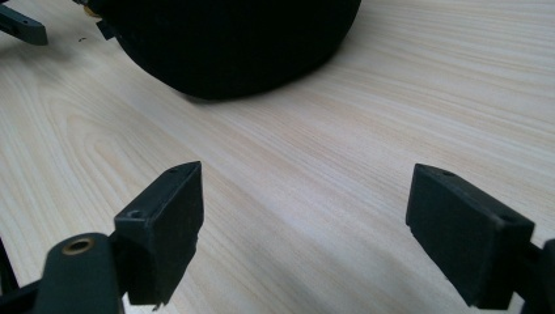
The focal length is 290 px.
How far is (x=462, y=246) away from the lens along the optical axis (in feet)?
0.235

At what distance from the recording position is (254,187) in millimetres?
152

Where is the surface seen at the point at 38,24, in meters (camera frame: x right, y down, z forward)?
(-0.209, -0.116, 0.248)

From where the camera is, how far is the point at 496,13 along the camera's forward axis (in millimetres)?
211

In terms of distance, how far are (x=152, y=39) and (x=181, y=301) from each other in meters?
0.140

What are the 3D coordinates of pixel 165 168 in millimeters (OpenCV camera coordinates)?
(-68, 7, 173)

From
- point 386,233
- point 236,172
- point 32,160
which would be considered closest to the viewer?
point 386,233

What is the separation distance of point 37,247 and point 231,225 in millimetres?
109

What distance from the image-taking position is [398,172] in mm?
143

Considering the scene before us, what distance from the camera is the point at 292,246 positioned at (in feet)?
0.422

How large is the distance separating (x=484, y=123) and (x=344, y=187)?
0.085 metres

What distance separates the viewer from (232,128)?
183 mm

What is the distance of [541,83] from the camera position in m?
0.162

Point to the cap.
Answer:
(229, 39)

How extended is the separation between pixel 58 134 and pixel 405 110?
0.811 feet

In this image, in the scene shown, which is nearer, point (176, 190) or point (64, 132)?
point (176, 190)

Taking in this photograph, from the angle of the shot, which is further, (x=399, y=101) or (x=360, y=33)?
(x=360, y=33)

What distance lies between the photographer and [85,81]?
258 mm
